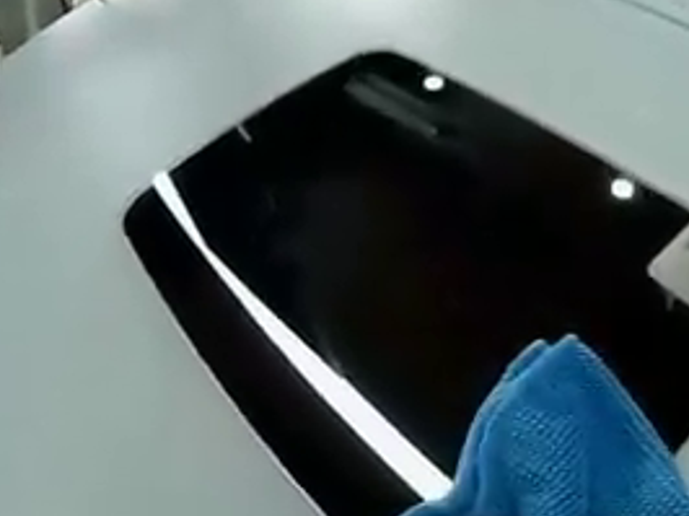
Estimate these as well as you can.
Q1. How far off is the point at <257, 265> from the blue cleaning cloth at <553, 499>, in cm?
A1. Best guess: 13.7 cm.

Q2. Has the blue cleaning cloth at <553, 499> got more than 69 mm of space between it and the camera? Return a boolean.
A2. true

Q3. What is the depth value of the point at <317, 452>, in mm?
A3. The depth is 154 mm.

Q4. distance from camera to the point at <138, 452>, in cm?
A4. Roughly 17.4 cm.

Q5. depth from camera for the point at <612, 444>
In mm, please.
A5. 109 mm or so.

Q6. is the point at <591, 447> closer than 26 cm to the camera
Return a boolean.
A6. true

